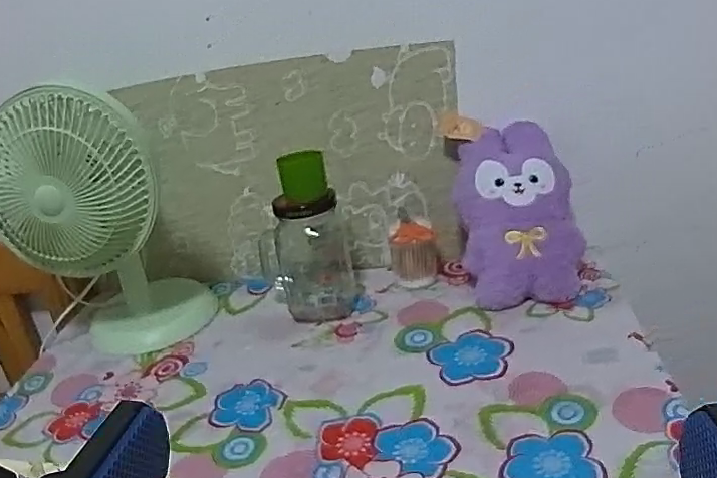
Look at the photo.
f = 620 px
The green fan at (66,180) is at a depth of fifty-four centimetres.
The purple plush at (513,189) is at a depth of sixty-nine centimetres.
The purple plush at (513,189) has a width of thirteen centimetres.
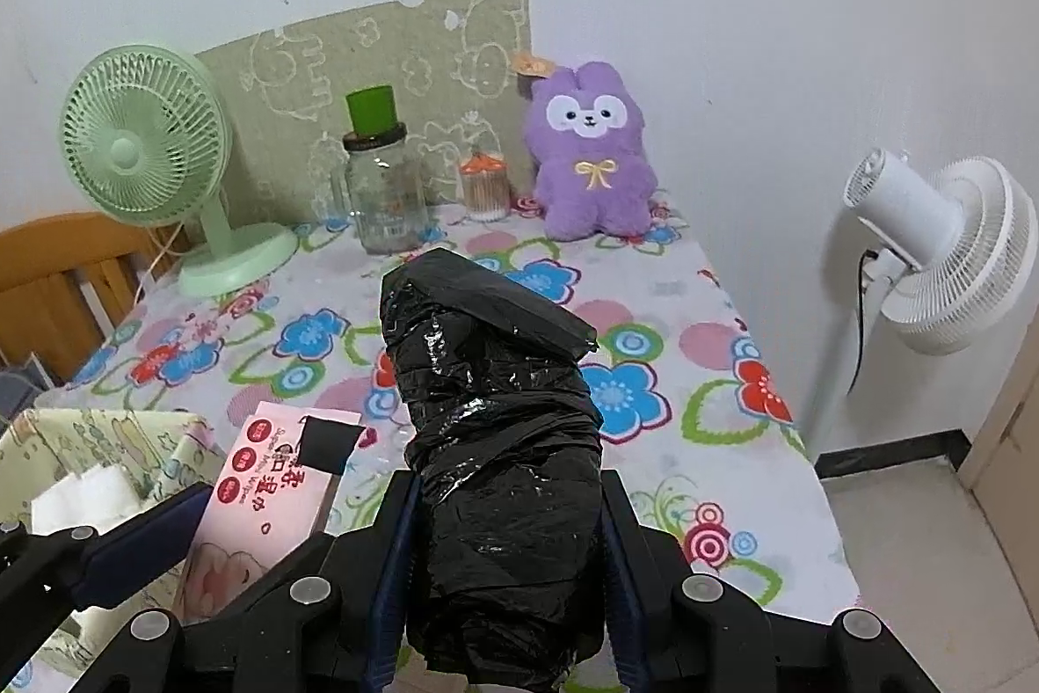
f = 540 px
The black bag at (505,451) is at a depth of eleven centimetres.
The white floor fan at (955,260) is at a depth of forty-nine centimetres.
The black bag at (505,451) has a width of four centimetres.
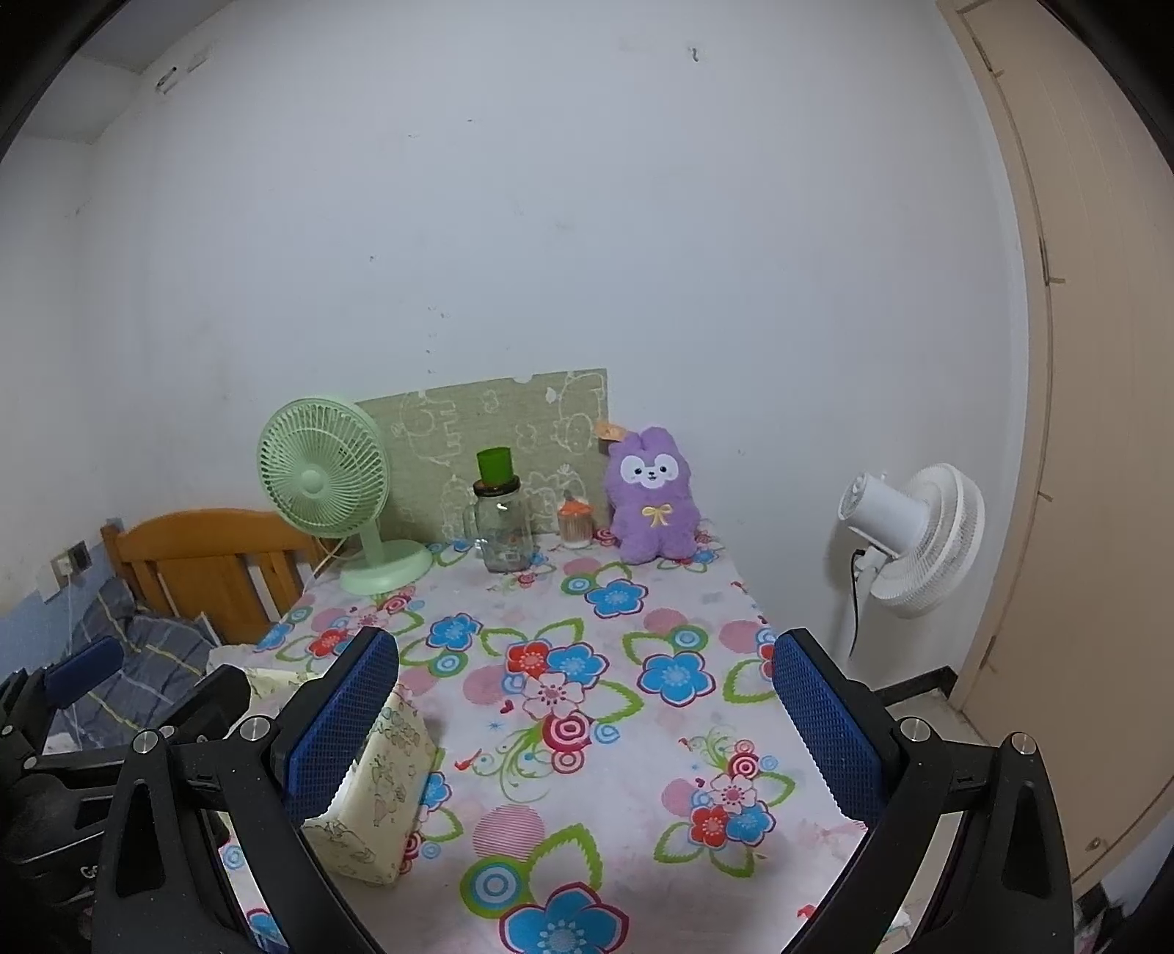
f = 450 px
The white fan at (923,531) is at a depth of sixty-one centimetres.
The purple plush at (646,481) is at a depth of sixty-nine centimetres.
